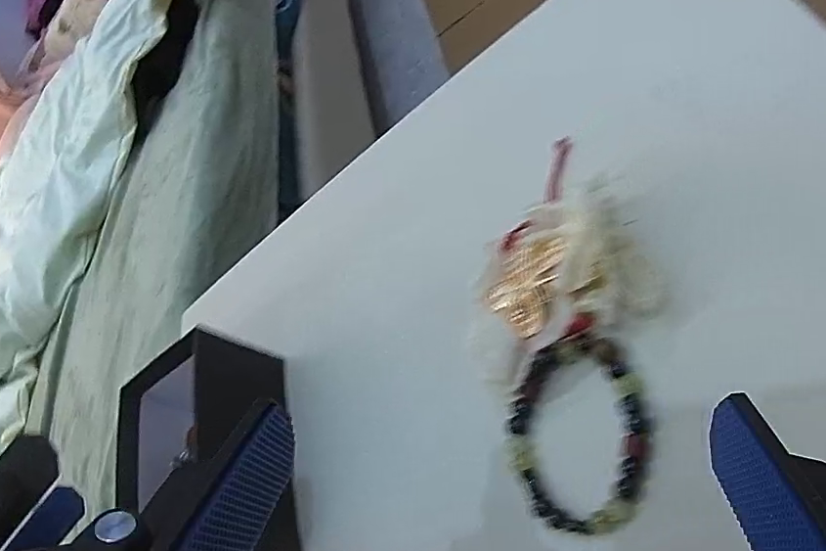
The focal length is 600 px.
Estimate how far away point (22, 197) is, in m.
1.008
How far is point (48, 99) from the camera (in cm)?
106.0
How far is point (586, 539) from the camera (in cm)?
18.9
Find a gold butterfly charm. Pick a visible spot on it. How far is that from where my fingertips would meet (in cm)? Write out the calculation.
Where the fingertips would meet: at (504, 408), depth: about 12.9 cm
Gold butterfly charm: at (522, 297), depth: about 23.7 cm
Ahead = object depth - fingertip depth = 23.7 - 12.9 = 10.8 cm
Right of the fingertips: about 0.8 cm
Down from the fingertips: about -1.5 cm
Distance = sqrt(ahead^2 + right^2 + down^2) = sqrt(10.8^2 + 0.8^2 + (-1.5)^2) = 10.9 cm
